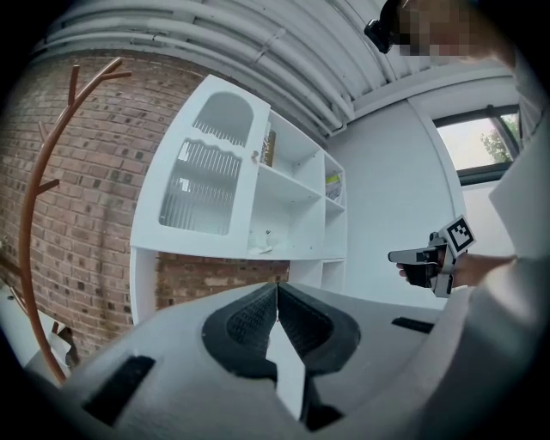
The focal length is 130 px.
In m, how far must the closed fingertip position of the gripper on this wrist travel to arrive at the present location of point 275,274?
0.754

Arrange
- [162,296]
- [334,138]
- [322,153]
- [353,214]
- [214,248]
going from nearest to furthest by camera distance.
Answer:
[214,248]
[162,296]
[322,153]
[353,214]
[334,138]

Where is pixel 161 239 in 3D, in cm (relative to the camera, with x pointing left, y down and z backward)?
(26.0, 4.6, -24.1)

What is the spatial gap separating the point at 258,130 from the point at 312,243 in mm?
568

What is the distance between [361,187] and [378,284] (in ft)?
2.809

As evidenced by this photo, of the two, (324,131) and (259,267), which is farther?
(324,131)

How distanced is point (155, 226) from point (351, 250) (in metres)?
1.277

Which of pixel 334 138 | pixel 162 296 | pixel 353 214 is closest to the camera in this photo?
pixel 162 296

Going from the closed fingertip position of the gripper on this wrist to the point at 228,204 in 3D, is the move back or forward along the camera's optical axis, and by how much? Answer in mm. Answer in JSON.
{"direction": "forward", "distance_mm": 238}

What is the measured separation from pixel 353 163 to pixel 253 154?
123.6 centimetres

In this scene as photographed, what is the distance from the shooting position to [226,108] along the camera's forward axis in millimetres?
359

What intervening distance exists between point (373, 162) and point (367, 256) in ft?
2.861

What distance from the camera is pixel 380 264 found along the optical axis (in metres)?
0.834

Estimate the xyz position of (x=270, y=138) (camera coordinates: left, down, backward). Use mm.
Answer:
(21, -357, -519)

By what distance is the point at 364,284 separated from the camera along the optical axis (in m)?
0.883

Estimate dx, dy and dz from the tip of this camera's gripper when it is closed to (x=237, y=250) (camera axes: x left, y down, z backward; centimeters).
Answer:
(11.2, 3.3, -23.7)

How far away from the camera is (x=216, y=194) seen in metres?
0.333

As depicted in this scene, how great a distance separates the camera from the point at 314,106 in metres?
0.920

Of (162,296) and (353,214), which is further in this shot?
(353,214)

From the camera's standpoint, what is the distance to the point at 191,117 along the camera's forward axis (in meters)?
0.286

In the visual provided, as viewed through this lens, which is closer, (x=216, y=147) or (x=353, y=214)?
(x=216, y=147)

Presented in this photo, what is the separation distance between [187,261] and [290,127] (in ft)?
2.713

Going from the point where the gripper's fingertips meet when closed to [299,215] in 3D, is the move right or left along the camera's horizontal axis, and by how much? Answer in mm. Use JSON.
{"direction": "right", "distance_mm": 137}

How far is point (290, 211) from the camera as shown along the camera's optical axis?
2.705 ft

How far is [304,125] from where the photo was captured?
122.1 centimetres

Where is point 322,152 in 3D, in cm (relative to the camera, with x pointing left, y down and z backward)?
(-29.1, -40.9, -71.4)

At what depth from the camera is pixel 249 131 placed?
404 millimetres
